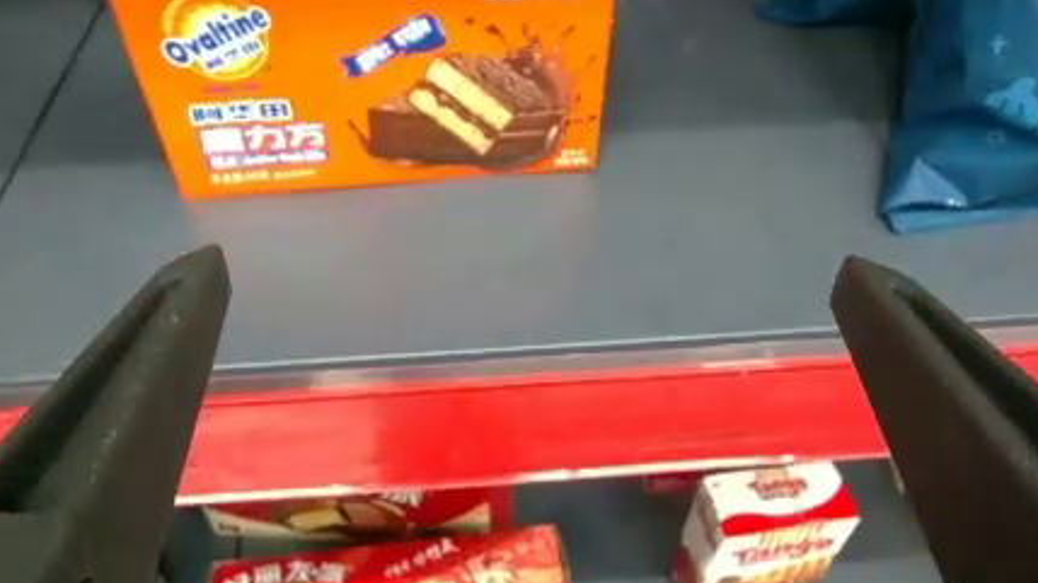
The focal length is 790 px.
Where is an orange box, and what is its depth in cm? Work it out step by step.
Location: (368, 44)
Opposite edges: (131, 58), (610, 33)
Size in pixels = √((610 − 131)² + (58 − 33)²) = 480 px
Physical size ≈ 17.2 cm
Depth = focal length × physical size ÷ size in pixels = 790 × 17.2 ÷ 480 = 28.3 cm
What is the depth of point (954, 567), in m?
0.093
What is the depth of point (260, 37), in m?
0.280
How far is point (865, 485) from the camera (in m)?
0.659
